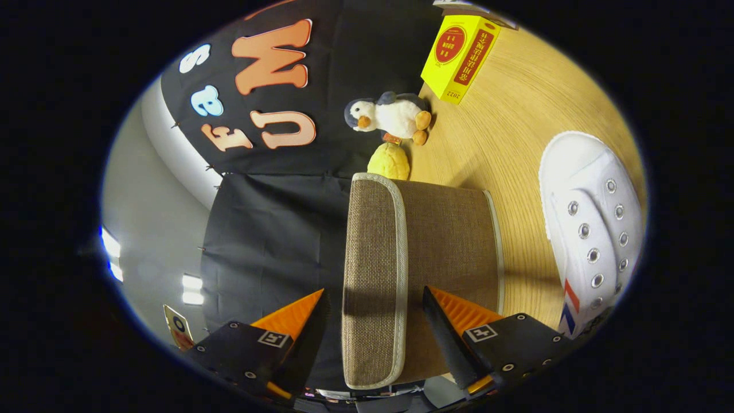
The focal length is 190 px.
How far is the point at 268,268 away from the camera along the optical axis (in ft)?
3.15

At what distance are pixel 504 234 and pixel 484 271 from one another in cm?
5.6

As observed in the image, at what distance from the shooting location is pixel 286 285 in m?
0.94

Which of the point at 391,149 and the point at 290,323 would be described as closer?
the point at 290,323

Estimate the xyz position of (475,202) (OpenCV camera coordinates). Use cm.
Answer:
(12.2, -1.6, 20.1)

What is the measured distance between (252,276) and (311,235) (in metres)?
0.51

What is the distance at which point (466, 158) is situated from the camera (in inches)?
10.40

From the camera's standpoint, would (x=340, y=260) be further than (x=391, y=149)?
Yes

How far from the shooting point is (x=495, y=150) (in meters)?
0.20

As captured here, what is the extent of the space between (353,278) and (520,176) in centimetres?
20.7

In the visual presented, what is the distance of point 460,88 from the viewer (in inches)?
9.08

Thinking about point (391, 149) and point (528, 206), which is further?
point (391, 149)

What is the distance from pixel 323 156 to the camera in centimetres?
97.9

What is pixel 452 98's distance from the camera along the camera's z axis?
0.26m

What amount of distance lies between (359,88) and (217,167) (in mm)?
1288

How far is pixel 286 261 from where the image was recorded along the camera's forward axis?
98.4cm

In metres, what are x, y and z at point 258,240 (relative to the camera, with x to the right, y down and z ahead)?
(-0.718, 0.191, 1.016)

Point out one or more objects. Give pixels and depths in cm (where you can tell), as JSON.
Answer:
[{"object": "brown woven storage box", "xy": [450, 241], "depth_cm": 17.5}, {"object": "yellow carton", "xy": [459, 54]}, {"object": "wooden table", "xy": [516, 132], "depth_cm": 15.2}, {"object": "black cloth wall", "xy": [275, 229], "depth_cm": 104.4}, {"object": "white canvas shoe", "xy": [590, 229]}, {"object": "penguin plush", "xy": [390, 115], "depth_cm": 38.7}]
